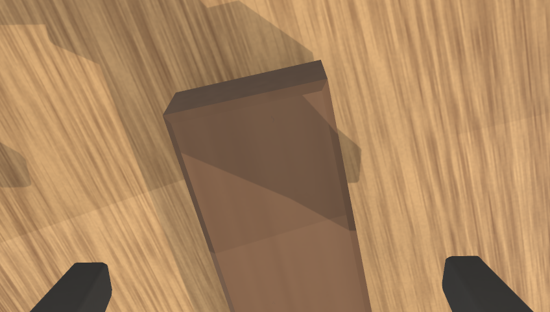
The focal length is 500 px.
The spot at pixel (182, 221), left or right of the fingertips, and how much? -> That's 0.9in to the left.
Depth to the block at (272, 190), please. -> Roughly 3.7in.
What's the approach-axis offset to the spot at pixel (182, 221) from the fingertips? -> 0.8in along the approach axis.
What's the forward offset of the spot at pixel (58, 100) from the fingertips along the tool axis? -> About 0.8in.
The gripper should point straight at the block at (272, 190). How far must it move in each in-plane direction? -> Adjust 0.0in to the left and 0.7in up.
